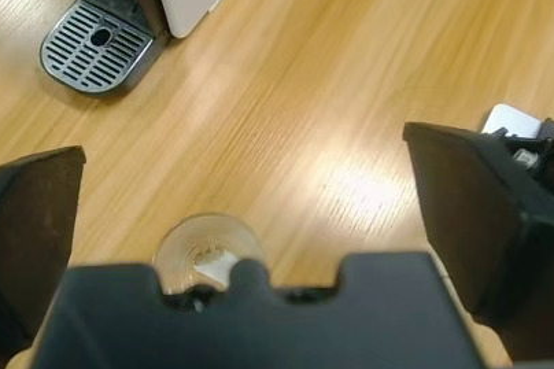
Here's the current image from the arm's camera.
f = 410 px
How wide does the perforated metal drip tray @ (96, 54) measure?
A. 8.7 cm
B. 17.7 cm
A

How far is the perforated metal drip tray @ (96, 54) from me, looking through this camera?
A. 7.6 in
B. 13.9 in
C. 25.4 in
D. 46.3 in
B

